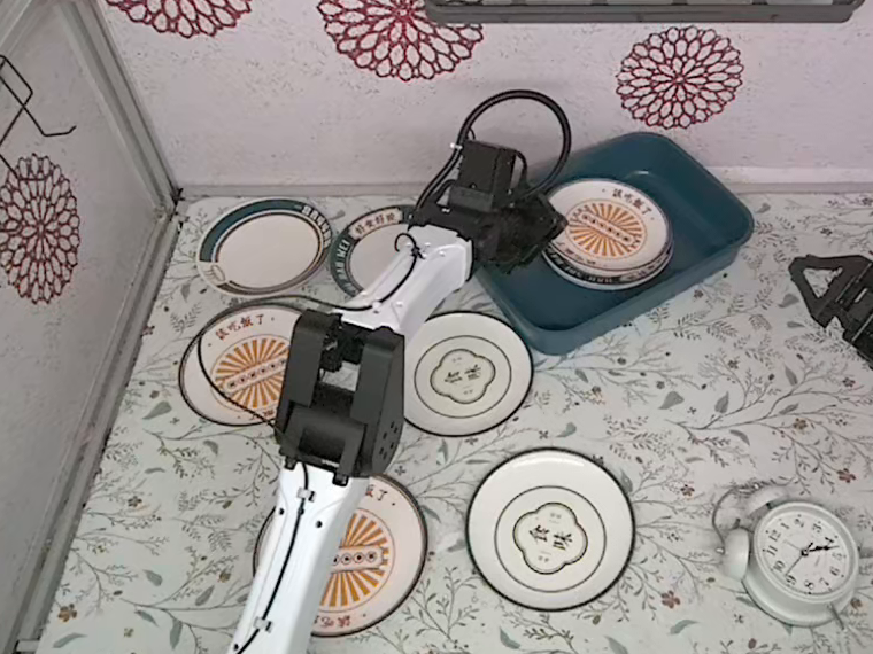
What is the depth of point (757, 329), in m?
1.090
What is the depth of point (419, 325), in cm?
77.9
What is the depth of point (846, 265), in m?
0.716
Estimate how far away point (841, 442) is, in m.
0.988
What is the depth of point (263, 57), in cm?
111.7
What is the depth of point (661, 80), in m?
1.166
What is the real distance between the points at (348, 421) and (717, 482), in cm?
45.3
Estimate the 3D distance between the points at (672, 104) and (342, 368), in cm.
66.3
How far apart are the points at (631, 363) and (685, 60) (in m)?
0.411
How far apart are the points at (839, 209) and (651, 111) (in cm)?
30.6
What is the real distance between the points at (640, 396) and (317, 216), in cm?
51.8
